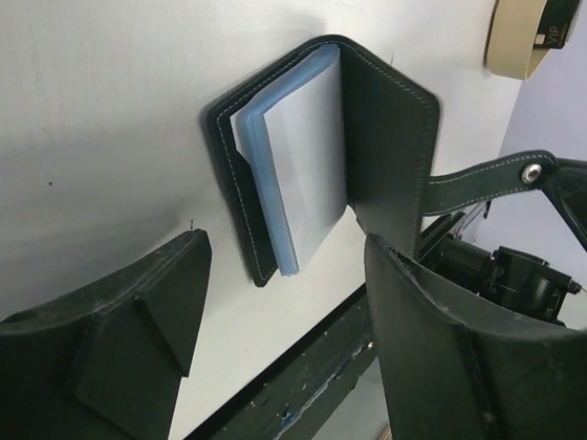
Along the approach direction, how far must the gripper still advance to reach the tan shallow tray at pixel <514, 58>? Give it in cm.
28.3 centimeters.

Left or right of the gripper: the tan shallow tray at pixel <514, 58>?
Right.

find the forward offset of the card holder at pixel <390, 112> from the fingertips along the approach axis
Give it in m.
0.048 meters.

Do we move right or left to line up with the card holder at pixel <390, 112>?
Right.

